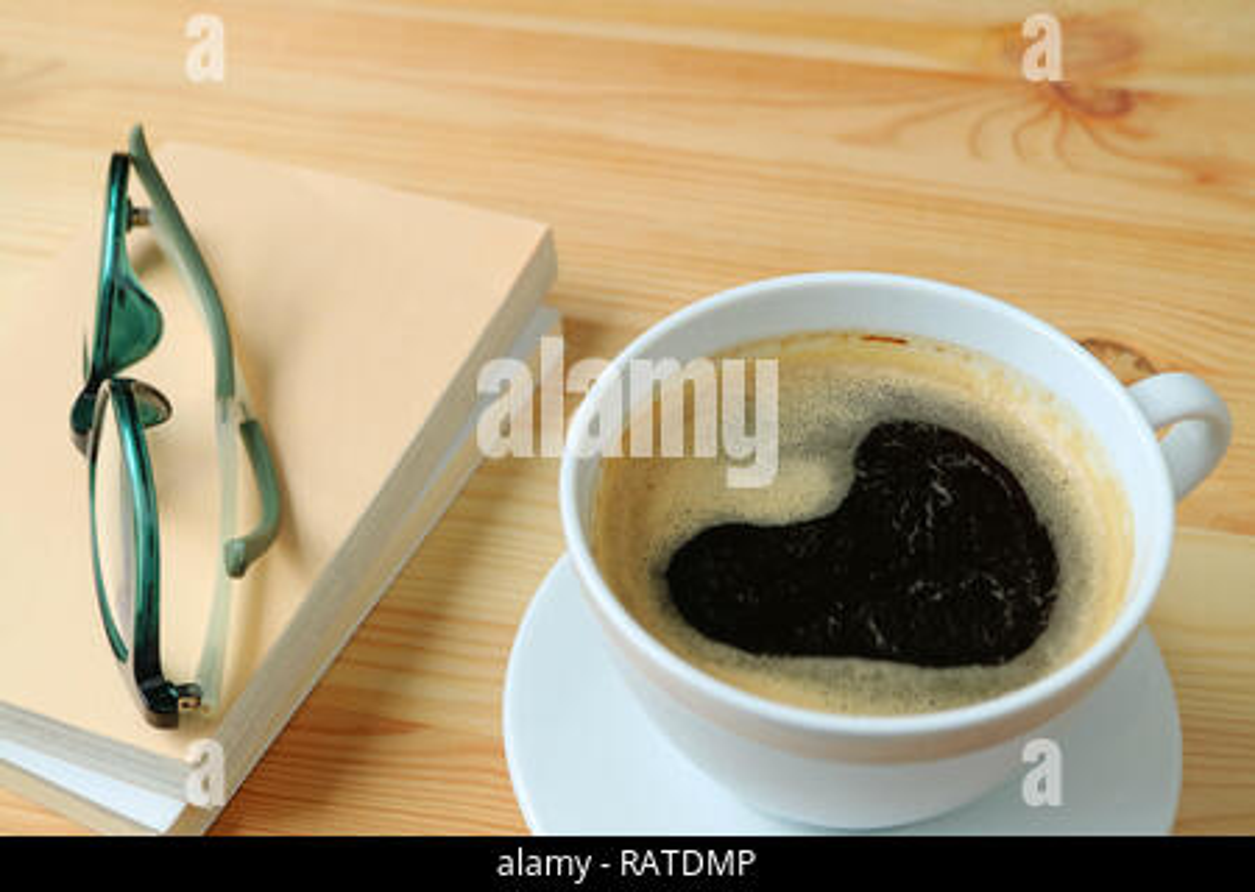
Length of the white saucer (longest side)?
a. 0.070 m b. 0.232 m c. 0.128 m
c.
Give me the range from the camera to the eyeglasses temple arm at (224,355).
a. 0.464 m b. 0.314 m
a.
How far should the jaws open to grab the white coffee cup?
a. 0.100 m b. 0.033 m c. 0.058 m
a.
